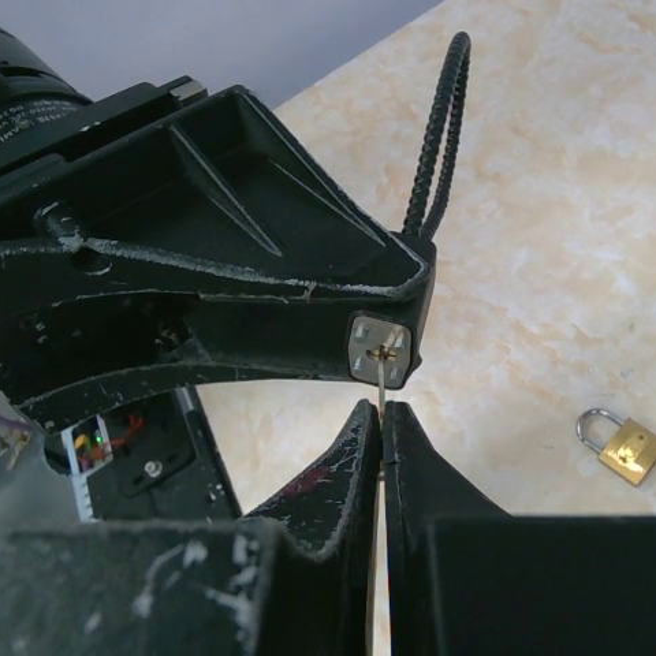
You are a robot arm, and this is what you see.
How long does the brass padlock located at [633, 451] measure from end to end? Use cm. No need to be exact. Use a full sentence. The estimated length of the brass padlock located at [633, 451] is 6 centimetres.
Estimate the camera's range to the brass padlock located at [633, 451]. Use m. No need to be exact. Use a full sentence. The brass padlock located at [633, 451] is at a depth of 0.40 metres.
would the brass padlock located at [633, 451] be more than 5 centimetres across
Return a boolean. False
